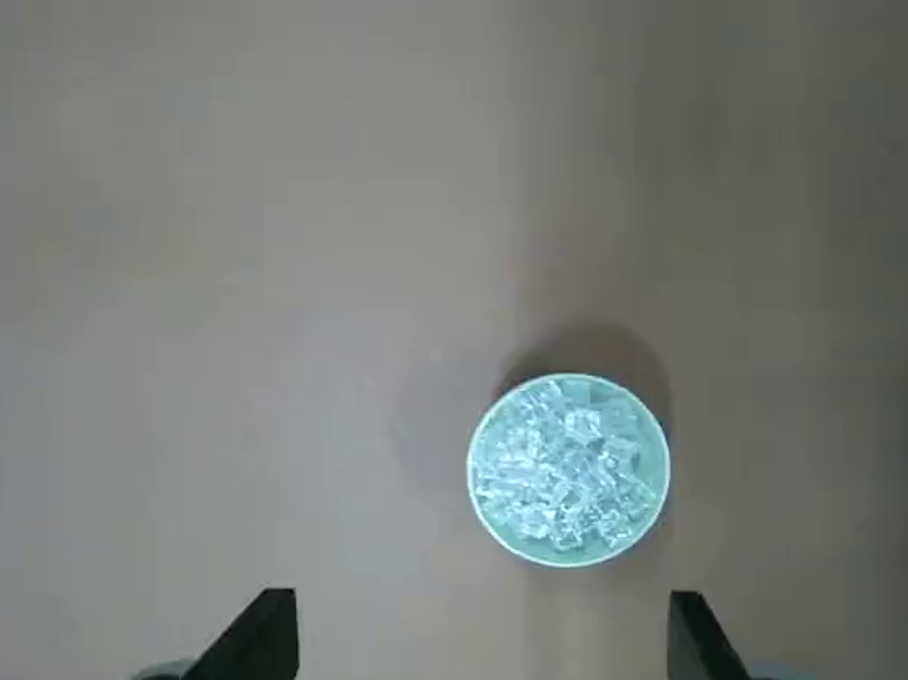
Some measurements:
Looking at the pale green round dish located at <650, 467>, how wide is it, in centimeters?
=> 13.6 cm, roughly.
